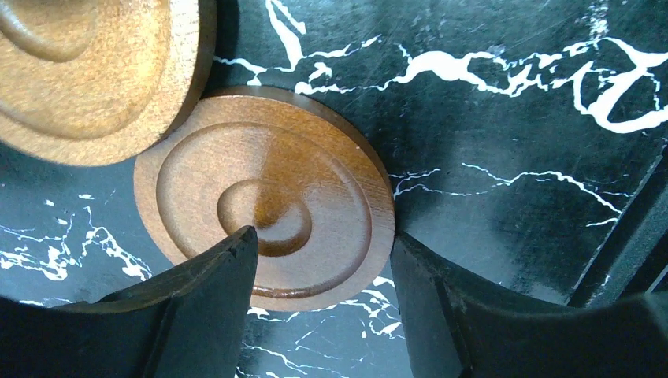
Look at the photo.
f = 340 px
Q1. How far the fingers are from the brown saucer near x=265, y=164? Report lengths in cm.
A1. 4.0

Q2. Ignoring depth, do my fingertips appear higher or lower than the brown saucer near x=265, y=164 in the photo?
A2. lower

